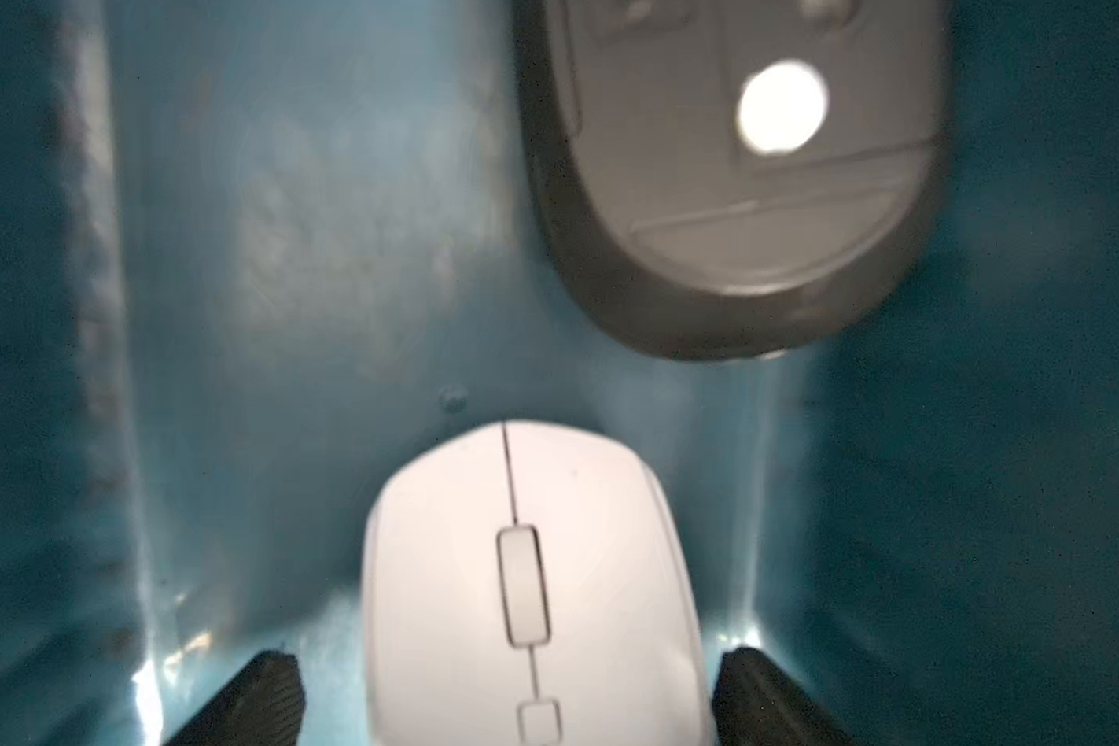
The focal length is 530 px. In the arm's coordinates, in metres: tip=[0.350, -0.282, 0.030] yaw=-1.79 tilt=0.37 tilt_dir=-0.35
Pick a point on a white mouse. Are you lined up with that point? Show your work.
White mouse: pixel (531, 640)
Going straight down, the gripper lands at: (501, 674)
Gap right in the image: about 0.004 m
Gap up in the image: about 0.012 m
Image right, in the arm's axes = (cos(yaw), sin(yaw)) = (cos(-1.79), sin(-1.79)) = (-0.217, -0.976)
Image up, in the arm's axes = (-sin(yaw), cos(yaw)) = (0.976, -0.217)
Move = gap right * image right + gap up * image up = 0.004 * (-0.217, -0.976) + 0.012 * (0.976, -0.217) = (0.011, -0.007) m
Target = tip + move = (0.350, -0.282) + (0.011, -0.007) = (0.361, -0.289) m
Length of the move = sqrt(0.011^2 + (-0.007)^2) = 0.013 m
Lined up (within 0.02 m)? 0.013 < 0.02, so yes
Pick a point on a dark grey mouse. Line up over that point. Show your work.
Dark grey mouse: pixel (729, 134)
Going straight down, the gripper lands at: (501, 674)
Gap right in the image: about 0.029 m
Gap up in the image: about 0.082 m
Image right, in the arm's axes = (cos(yaw), sin(yaw)) = (cos(-1.79), sin(-1.79)) = (-0.217, -0.976)
Image up, in the arm's axes = (-sin(yaw), cos(yaw)) = (0.976, -0.217)
Move = gap right * image right + gap up * image up = 0.029 * (-0.217, -0.976) + 0.082 * (0.976, -0.217) = (0.074, -0.046) m
Target = tip + move = (0.350, -0.282) + (0.074, -0.046) = (0.424, -0.328) m
Length of the move = sqrt(0.074^2 + (-0.046)^2) = 0.087 m
Lined up before moving (within 0.02 m)? 0.087 >= 0.02, so no
